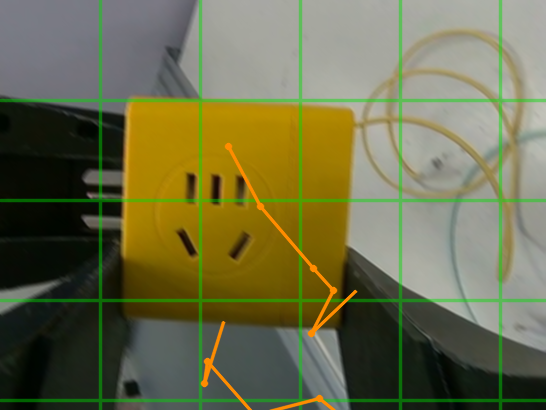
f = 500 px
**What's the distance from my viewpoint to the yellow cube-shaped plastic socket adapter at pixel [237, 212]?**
0.122 m

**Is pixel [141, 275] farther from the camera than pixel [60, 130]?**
no

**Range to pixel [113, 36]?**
0.716 m

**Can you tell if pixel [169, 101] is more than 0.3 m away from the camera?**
no

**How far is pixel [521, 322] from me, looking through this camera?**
0.334 m

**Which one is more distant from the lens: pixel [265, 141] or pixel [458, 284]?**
pixel [458, 284]

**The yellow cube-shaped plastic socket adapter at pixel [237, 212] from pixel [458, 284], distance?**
0.292 m

